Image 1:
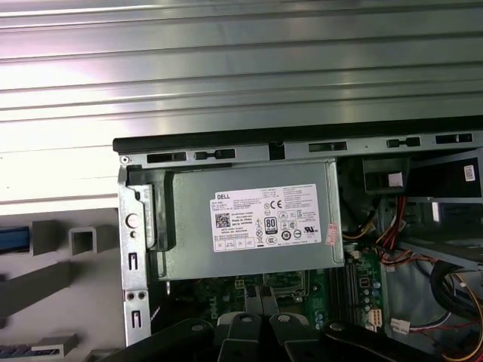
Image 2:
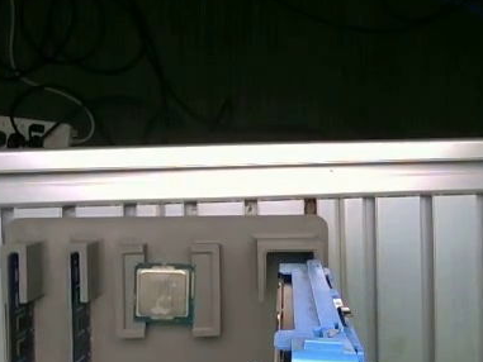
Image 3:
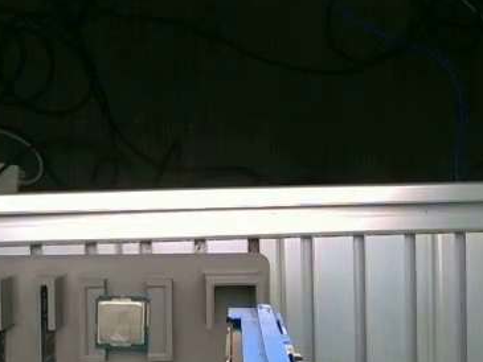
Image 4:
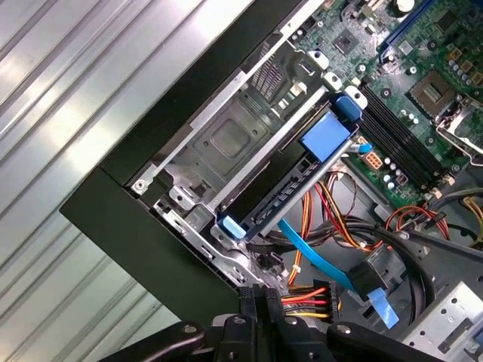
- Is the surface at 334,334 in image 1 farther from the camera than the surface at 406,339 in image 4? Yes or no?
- no
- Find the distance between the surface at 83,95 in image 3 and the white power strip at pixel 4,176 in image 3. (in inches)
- 10 inches
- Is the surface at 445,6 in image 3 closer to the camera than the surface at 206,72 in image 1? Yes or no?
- no
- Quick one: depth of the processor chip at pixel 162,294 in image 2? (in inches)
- 13 inches
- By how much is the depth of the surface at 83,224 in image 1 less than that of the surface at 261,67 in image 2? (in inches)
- 32 inches
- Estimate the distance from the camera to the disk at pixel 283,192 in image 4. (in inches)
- 8 inches
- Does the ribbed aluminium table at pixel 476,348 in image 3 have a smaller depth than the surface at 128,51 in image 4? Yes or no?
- no
